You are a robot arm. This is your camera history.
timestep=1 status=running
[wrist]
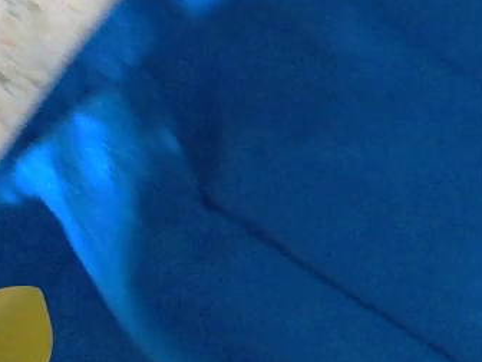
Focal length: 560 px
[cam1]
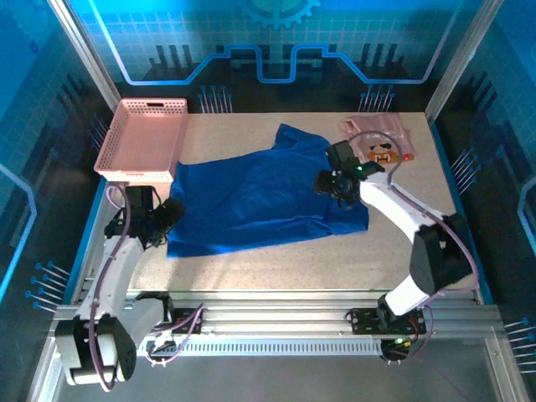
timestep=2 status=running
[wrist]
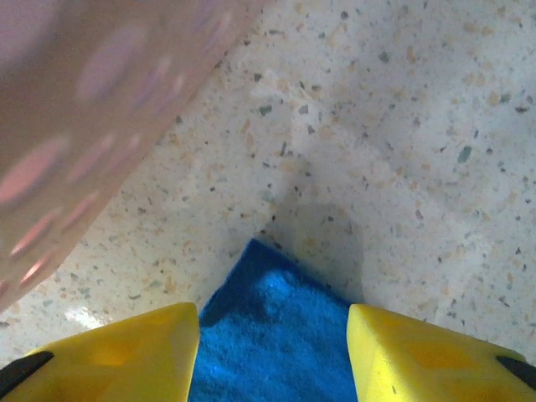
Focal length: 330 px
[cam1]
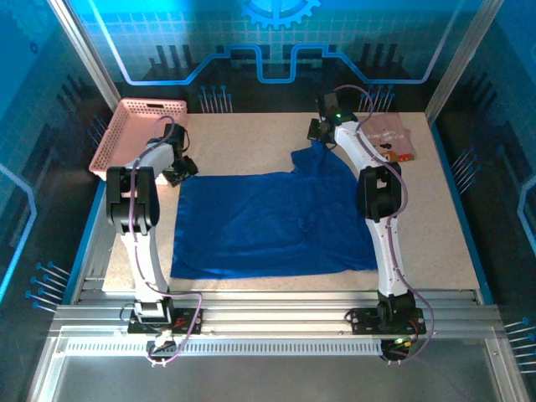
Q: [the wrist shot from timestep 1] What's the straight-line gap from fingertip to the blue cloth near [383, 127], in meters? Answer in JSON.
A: {"answer_m": 0.139}
